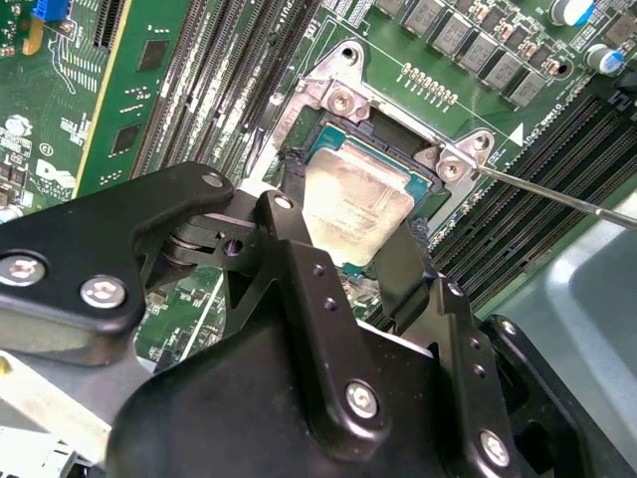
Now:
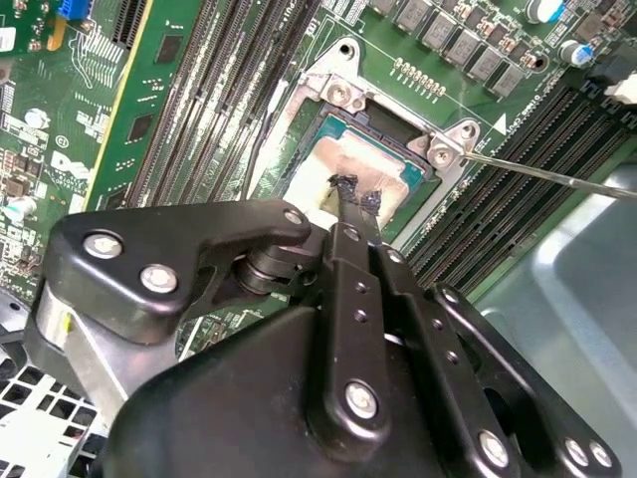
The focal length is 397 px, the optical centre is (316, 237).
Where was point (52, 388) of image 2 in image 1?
hidden
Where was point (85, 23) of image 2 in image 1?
[64, 24]
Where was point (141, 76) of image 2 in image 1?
[123, 85]
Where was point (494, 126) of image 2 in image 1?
[509, 137]
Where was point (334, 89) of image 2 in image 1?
[336, 97]
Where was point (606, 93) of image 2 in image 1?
[635, 104]
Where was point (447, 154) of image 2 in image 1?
[457, 168]
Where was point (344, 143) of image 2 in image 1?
[344, 155]
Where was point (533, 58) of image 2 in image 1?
[556, 63]
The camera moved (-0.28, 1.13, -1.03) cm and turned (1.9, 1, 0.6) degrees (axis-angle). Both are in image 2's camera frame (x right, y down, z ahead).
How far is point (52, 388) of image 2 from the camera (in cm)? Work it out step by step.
Match in image 1: hidden, so can't triangulate
Depth by eye ≈ 24.3 cm
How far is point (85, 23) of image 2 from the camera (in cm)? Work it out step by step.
Match in image 1: (64, 24)
Lens distortion: small
With the camera's turn undone = (64, 24) rotated by (-1.9, -1, -0.6) degrees = (56, 41)
Disparity in x = 56 - 85 = -29 px
Pixels from centre = 56 - 316 = -260 px
Depth = (focal length * move right - pixels from centre * move ahead) / disparity = (397 * (-0.28) - (-260) * (-1.03)) / (-29) = (-111.16 - 267.8) / (-29) = -378.96 / (-29) = 13.1 cm
